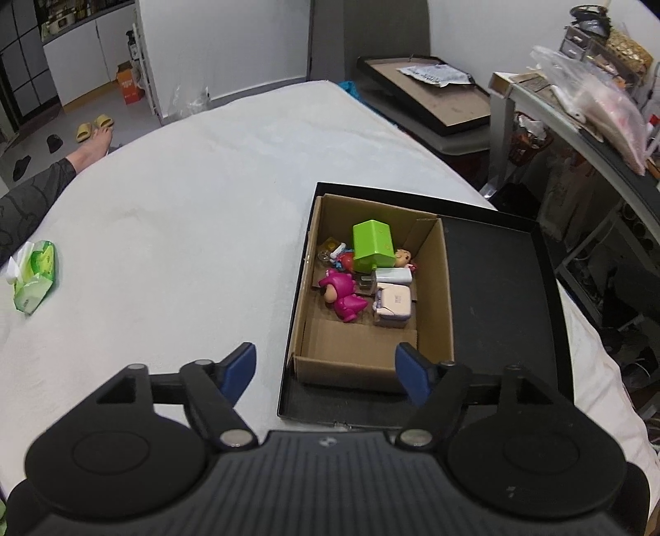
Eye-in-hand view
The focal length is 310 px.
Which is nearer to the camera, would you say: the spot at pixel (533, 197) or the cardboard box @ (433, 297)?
cardboard box @ (433, 297)
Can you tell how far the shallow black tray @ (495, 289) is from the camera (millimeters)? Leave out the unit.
422
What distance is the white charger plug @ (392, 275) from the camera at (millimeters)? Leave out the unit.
363
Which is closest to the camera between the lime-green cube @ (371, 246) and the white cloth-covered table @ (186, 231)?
lime-green cube
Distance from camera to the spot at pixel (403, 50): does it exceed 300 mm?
yep
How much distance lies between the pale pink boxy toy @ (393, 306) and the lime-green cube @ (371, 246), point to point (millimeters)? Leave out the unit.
72
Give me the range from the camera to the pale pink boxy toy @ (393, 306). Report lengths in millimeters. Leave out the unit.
342
